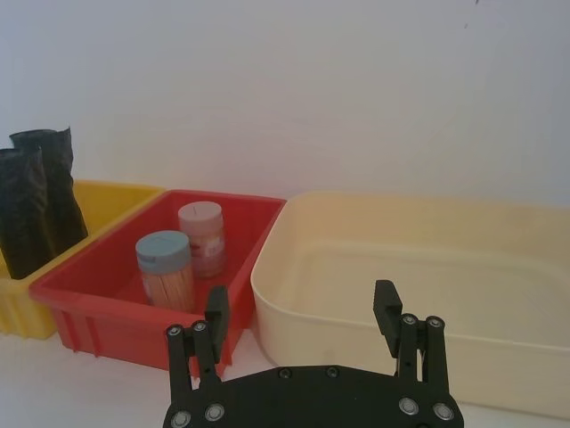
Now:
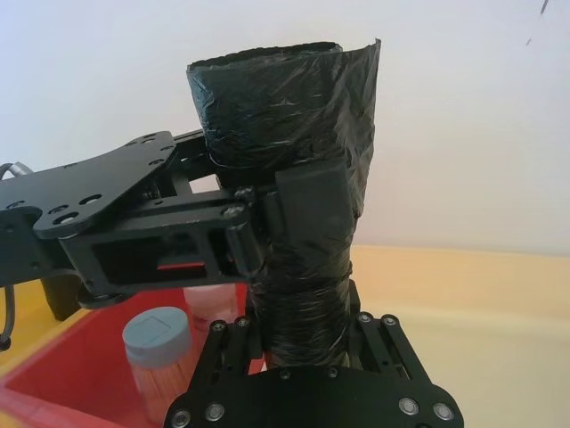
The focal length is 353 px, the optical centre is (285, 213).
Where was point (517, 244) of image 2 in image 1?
[452, 194]
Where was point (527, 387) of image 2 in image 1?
[449, 295]
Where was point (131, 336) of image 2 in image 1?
[143, 249]
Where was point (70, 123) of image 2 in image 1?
[59, 76]
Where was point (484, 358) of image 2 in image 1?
[420, 278]
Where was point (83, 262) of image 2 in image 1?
moved
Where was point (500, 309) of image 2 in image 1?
[436, 245]
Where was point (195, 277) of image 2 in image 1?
moved
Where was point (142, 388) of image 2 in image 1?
[151, 292]
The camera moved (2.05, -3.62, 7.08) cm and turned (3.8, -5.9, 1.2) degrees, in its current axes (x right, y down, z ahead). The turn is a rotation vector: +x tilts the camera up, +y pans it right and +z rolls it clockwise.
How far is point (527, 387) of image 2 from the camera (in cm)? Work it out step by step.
Same point in image 1: (449, 295)
Lens distortion: small
With the camera's turn undone = (449, 295) rotated by (-3.8, 5.9, -1.2) degrees = (501, 321)
Disparity in y = 321 - 387 = -66 px
Pixels from centre = 321 - 213 = 108 px
Depth = (focal length · move down - pixels from centre · move ahead) / disparity = (353 · (-3.62) - 108 · 7.08) / (-66) = (-1277.86 - 764.64) / (-66) = -2042.5 / (-66) = 30.9 cm
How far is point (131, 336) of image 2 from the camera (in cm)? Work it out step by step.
Same point in image 1: (143, 249)
Lens distortion: small
With the camera's turn undone = (143, 249) rotated by (-3.8, 5.9, -1.2) degrees = (184, 274)
Disparity in y = 274 - 336 = -62 px
Pixels from centre = 274 - 213 = 61 px
Depth = (focal length · move down - pixels from centre · move ahead) / disparity = (353 · (-3.62) - 61 · 7.08) / (-62) = (-1277.86 - 431.88) / (-62) = -1709.74 / (-62) = 27.6 cm
